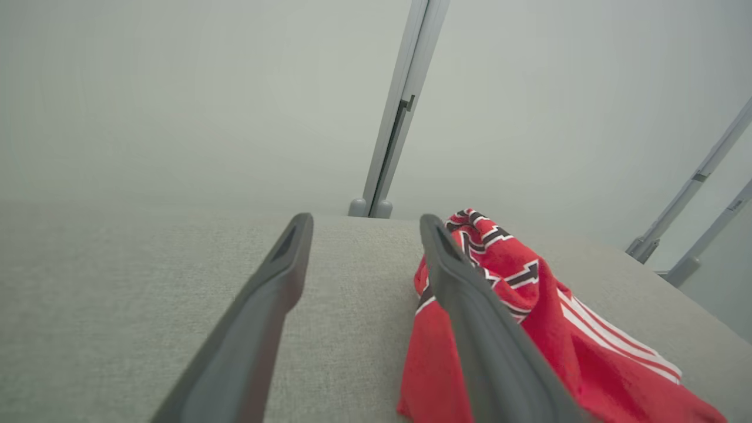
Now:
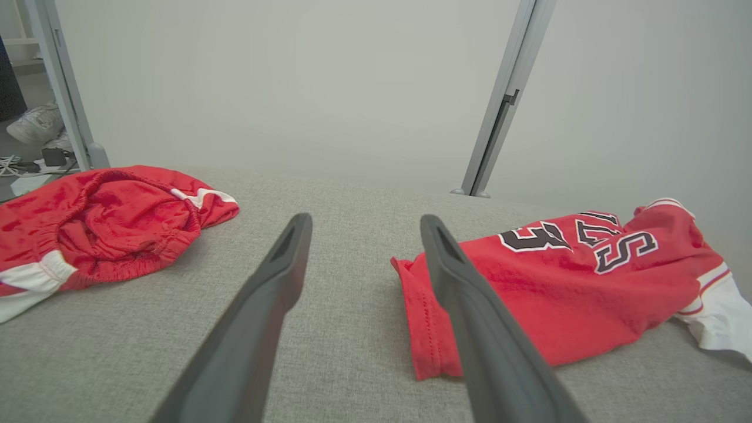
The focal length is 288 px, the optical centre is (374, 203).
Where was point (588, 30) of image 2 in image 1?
[481, 37]
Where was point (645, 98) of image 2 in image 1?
[531, 108]
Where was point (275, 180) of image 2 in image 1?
[82, 221]
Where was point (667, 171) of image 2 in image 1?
[549, 175]
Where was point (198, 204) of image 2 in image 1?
out of view
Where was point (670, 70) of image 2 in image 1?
[552, 82]
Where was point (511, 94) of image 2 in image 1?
[407, 99]
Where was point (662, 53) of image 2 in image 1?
[546, 65]
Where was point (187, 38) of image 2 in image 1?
out of view
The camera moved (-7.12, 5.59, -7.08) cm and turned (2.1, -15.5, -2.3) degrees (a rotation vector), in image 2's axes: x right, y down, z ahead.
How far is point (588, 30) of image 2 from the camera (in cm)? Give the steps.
In image 1: (481, 37)
Lens distortion: too large to triangulate
Estimated depth ≈ 57.7 cm
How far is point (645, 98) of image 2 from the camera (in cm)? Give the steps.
In image 1: (531, 108)
Lens distortion: too large to triangulate
Estimated depth ≈ 63.7 cm
